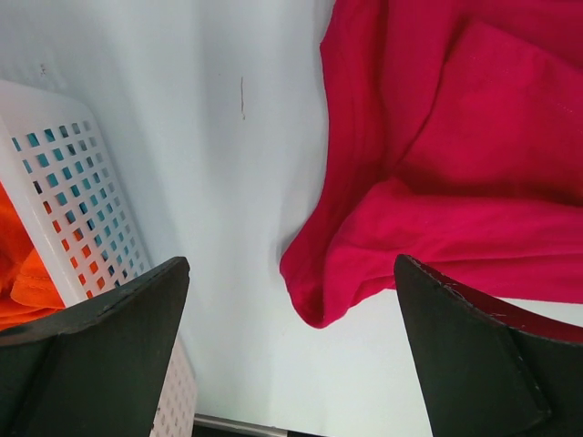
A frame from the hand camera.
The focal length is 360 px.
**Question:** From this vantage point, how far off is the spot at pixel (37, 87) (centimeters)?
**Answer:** That's 24 centimeters.

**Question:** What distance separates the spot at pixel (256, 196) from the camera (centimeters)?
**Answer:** 25 centimeters, roughly.

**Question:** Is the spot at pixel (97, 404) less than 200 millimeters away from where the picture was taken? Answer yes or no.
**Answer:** Yes

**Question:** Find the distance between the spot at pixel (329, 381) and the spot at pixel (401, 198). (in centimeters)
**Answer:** Best guess: 20 centimeters.

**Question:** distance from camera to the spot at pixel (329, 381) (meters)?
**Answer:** Roughly 0.32 meters.

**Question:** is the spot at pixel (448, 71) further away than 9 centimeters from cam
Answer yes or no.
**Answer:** Yes

